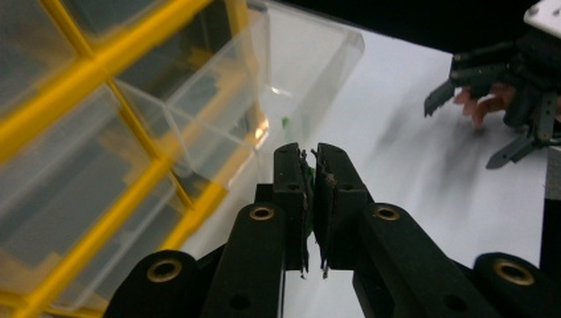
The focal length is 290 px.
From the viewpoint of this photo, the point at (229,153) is 16 centimeters away.
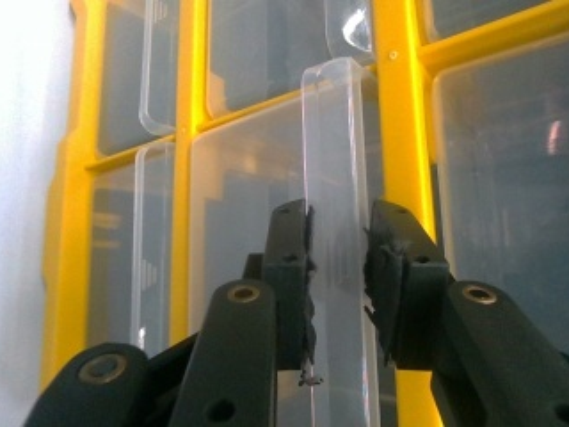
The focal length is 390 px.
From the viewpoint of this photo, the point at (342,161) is 10 centimeters away.
